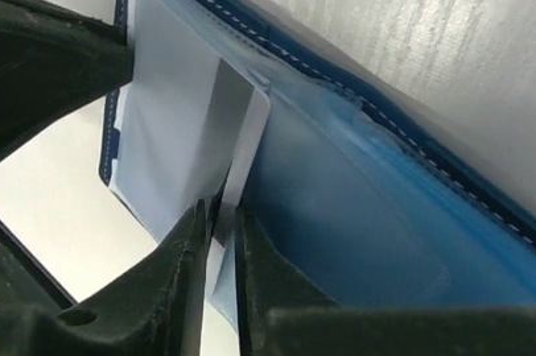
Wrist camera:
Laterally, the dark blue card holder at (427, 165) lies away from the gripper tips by 0.043 m right.
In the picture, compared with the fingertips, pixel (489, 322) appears lower.
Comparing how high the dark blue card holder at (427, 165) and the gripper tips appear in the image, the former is higher.
